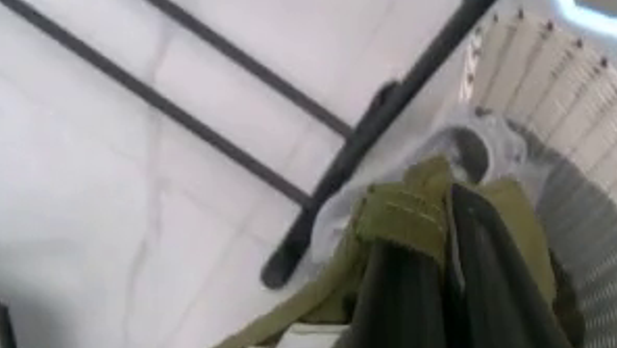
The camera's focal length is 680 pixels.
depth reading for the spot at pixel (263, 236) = 996mm
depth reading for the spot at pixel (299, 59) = 1136mm
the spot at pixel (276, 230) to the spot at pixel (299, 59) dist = 303mm
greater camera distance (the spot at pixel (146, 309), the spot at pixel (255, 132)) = the spot at pixel (255, 132)
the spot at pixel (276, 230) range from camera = 1005mm
